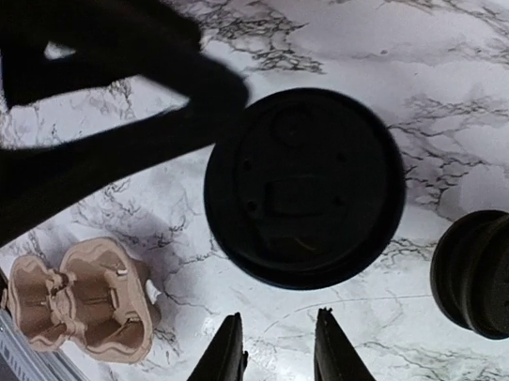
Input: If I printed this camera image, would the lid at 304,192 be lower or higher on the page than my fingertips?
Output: higher
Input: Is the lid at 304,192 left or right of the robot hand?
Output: right
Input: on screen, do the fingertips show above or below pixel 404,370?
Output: above
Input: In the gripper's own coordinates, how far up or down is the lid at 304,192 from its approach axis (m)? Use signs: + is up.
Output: 0.024
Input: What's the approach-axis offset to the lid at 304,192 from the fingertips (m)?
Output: 0.044
